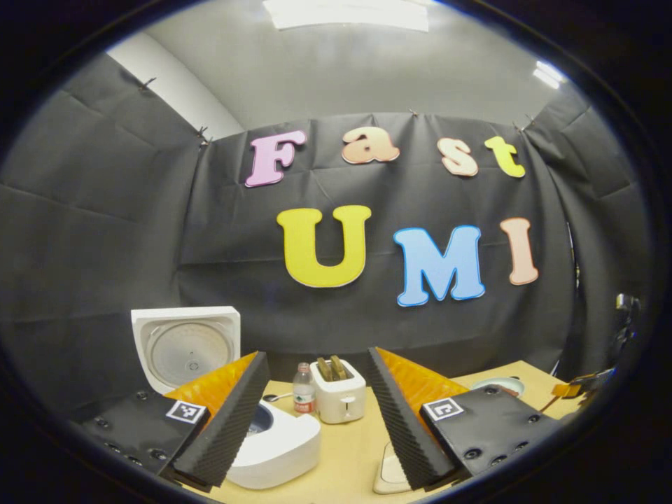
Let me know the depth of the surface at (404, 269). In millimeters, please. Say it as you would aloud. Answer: Seven hundred seventy-four millimetres.
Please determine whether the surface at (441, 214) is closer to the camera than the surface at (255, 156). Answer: Yes.
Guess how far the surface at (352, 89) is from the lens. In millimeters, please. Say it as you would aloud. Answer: One thousand nine hundred seventy-six millimetres.
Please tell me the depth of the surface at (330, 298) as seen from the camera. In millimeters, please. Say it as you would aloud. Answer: Seven hundred eighty-two millimetres.
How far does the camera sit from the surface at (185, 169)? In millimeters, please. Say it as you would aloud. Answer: Nine hundred fifty-three millimetres.
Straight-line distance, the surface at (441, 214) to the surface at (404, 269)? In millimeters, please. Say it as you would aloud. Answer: Two hundred eighty-eight millimetres.
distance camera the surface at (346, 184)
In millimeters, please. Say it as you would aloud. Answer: Eight hundred sixty-three millimetres.
